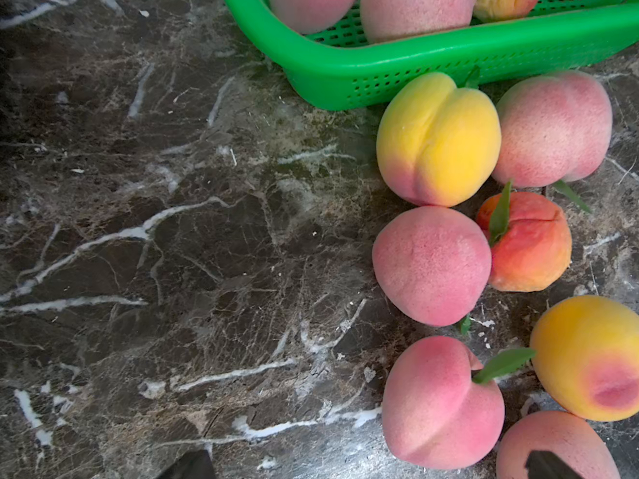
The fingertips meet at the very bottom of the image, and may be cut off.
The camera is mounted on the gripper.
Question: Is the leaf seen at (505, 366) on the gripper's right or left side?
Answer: right

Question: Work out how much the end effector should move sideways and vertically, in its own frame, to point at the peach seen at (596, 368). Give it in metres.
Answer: right 0.145, then down 0.052

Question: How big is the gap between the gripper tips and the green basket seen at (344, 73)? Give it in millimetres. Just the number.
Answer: 166

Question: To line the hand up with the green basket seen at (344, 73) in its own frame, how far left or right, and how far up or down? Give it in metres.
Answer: left 0.012, then up 0.101

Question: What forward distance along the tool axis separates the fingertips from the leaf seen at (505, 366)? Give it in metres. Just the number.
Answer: 0.092

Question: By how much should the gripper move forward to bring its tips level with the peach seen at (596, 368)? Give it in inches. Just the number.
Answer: 3.9

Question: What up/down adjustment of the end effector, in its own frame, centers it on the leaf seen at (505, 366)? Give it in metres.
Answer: down 0.044

